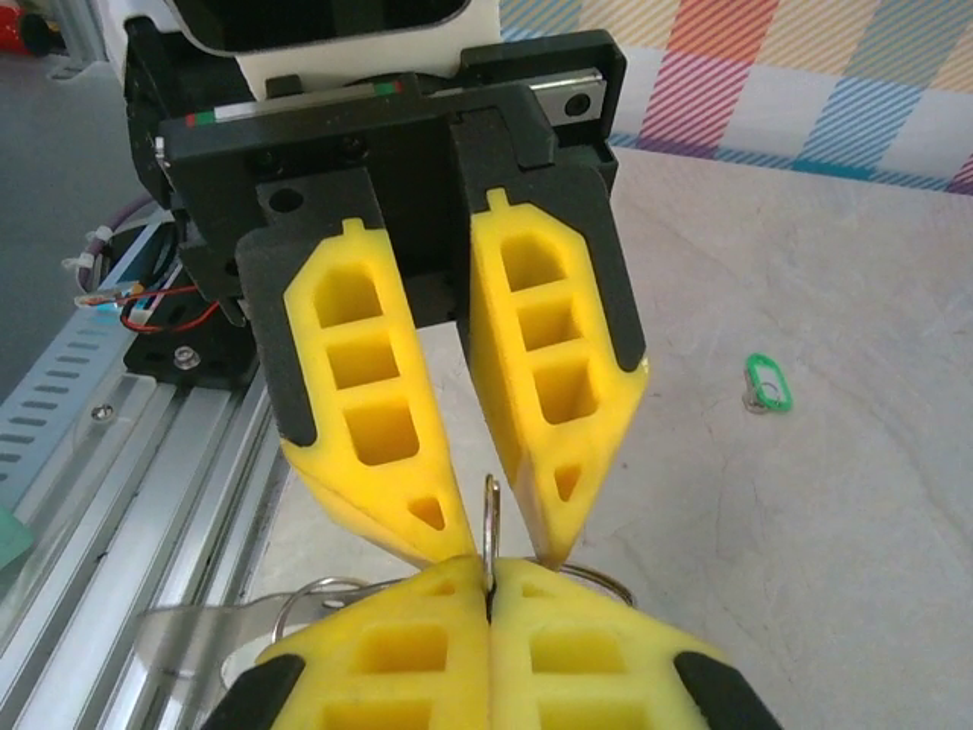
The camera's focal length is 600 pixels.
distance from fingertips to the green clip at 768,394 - 32.8 centimetres
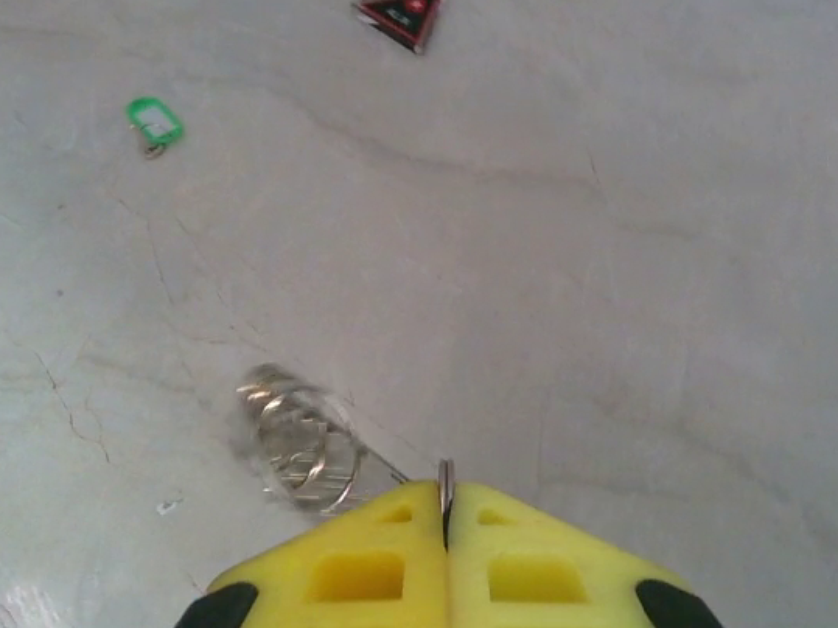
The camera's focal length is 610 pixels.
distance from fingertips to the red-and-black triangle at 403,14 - 39.5 centimetres
